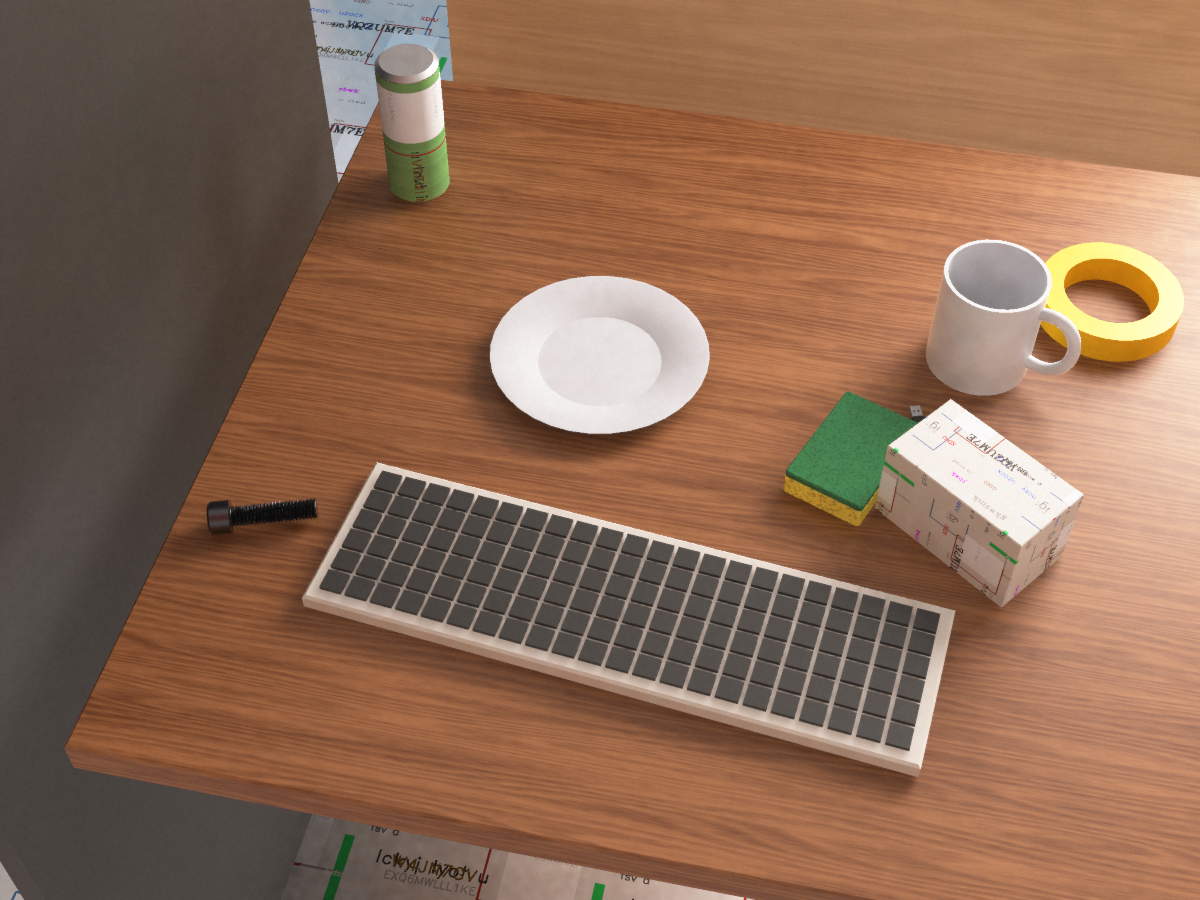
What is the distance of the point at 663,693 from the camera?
1058 mm

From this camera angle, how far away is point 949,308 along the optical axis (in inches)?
47.71

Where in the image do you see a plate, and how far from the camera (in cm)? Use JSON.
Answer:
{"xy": [599, 354], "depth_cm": 127.6}

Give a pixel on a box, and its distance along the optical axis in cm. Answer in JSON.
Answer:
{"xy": [977, 501], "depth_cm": 109.1}

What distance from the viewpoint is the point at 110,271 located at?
1179 millimetres

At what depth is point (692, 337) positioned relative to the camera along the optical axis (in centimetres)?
127.6

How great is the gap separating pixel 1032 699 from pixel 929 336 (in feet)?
1.066

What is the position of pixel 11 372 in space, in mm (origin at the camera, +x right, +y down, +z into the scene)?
(-390, -51, 1059)

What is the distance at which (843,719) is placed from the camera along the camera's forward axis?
3.418 feet

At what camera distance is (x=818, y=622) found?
1.092 m

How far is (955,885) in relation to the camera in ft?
3.230

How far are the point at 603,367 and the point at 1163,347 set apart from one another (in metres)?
0.451

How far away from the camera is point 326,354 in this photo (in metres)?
1.282

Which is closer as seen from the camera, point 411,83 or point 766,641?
point 766,641

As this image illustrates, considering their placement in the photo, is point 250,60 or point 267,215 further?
point 267,215

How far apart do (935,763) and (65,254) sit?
0.683 meters

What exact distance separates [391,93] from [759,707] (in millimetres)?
599

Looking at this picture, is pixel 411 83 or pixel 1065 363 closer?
pixel 1065 363

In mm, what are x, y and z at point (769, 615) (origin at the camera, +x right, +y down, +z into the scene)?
(117, 114, 1099)
